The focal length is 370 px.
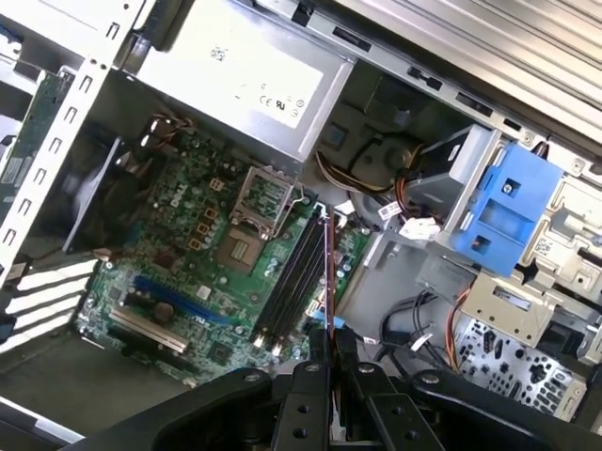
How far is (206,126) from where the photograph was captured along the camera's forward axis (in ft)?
1.07

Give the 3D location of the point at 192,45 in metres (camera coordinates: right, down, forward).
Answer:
(-0.074, -0.124, 0.249)

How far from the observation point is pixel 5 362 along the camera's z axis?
1.005ft

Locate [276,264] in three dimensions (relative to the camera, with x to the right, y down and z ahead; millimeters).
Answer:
(-27, 37, 396)

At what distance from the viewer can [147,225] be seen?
395 millimetres

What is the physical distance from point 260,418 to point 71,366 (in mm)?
326

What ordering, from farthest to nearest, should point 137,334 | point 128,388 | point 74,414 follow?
1. point 137,334
2. point 128,388
3. point 74,414

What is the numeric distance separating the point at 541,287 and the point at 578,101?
12.4 centimetres

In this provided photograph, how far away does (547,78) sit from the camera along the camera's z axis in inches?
9.27

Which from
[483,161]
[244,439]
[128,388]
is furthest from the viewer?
[128,388]

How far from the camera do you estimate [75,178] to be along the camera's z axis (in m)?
0.25

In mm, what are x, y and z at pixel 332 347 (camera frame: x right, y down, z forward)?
(13, 48, 151)

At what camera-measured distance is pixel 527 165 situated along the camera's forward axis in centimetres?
24.4

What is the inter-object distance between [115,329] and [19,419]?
0.494ft

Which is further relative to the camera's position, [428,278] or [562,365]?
[428,278]

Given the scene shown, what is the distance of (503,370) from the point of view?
13.12 inches

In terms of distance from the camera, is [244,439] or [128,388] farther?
[128,388]

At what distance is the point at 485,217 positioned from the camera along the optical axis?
251 mm

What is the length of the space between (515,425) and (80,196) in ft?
0.90

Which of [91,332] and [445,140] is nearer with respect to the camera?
[445,140]

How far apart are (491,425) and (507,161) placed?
202mm

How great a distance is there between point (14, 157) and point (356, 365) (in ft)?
1.19

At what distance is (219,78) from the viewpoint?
0.25 m
